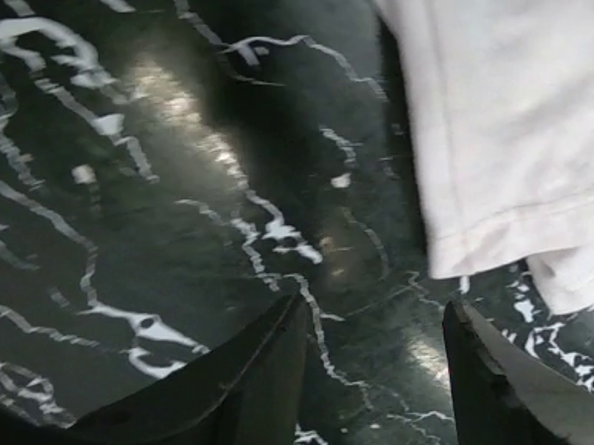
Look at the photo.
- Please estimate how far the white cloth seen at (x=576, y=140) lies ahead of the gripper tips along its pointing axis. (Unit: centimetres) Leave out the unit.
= 8.8
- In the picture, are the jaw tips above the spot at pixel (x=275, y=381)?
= yes
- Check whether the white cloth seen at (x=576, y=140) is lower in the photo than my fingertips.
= no
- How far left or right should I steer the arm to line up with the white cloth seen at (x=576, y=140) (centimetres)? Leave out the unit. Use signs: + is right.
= 7.2
